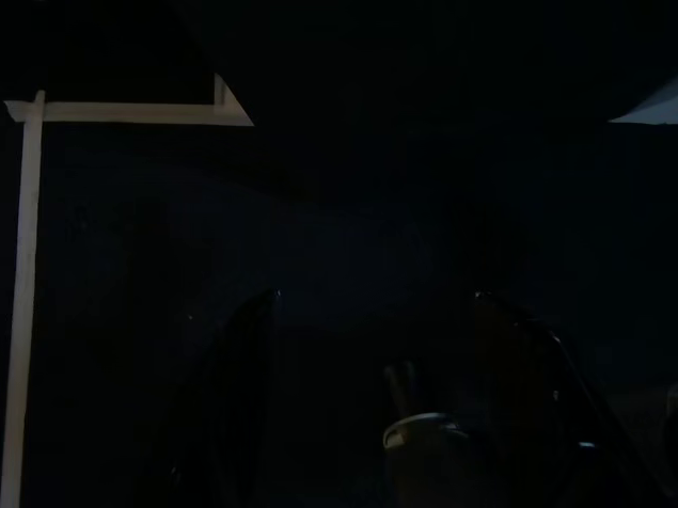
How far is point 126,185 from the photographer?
0.512 meters

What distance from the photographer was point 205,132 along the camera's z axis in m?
0.507

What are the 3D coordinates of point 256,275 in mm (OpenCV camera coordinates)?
(-94, 25, 498)

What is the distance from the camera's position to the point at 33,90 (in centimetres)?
52.1

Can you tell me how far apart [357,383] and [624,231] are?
342 mm

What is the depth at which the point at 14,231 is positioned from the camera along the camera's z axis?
510mm

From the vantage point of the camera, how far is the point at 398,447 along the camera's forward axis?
291 millimetres

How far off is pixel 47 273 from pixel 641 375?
26.66 inches

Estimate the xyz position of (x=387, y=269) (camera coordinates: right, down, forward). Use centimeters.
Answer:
(5.4, 1.8, 49.0)

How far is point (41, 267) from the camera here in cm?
50.9

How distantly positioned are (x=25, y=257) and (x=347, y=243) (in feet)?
1.241

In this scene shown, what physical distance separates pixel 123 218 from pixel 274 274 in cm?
19.3

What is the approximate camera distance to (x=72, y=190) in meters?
0.516

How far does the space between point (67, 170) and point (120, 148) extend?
0.228 ft

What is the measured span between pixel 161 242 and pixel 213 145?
0.128 meters

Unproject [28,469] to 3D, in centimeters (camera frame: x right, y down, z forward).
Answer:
(-35.2, 24.4, 49.2)

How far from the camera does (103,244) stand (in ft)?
1.676

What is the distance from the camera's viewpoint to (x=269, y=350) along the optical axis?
0.089 metres
